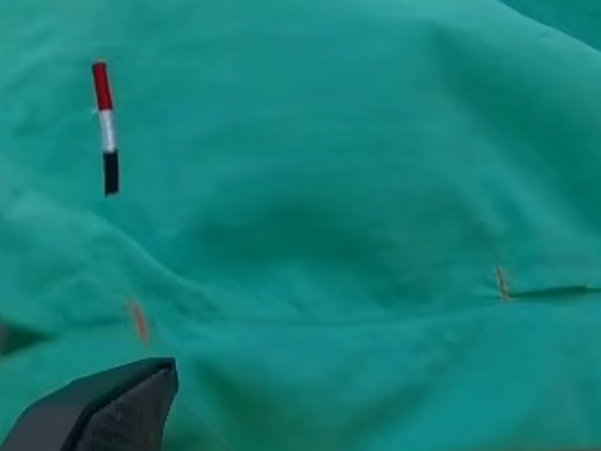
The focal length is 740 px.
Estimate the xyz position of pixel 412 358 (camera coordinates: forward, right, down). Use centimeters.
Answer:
(18.1, 2.8, 3.3)

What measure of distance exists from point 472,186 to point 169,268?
9.1cm

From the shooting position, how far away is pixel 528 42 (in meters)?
0.236

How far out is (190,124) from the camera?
202mm

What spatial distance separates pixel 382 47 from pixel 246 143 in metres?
0.053

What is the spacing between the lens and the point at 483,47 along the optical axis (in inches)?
8.96

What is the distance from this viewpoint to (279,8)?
0.726 ft

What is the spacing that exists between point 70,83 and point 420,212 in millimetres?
101

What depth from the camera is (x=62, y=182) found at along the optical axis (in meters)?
0.190

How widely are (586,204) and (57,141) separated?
159 mm

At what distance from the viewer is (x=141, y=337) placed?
0.475 ft

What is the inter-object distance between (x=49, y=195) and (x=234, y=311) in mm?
50

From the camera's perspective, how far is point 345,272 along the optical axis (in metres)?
0.193

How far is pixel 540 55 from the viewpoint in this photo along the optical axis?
23.5 centimetres

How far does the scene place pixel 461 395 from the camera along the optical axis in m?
0.180

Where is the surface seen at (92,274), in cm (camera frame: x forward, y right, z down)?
(16.6, -4.6, 1.1)

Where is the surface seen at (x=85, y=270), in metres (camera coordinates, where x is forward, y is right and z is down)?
(0.165, -0.047, 0.010)

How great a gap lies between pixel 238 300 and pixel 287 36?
8.1 cm
